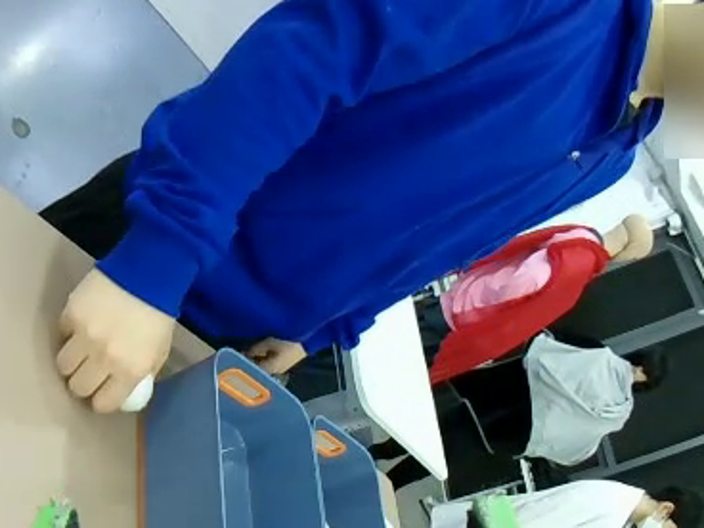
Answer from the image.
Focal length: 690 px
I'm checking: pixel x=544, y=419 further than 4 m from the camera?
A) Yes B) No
B) No
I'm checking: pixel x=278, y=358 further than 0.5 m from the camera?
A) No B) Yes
B) Yes
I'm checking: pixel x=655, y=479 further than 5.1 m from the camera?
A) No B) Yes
A) No
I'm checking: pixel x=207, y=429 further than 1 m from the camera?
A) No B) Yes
A) No
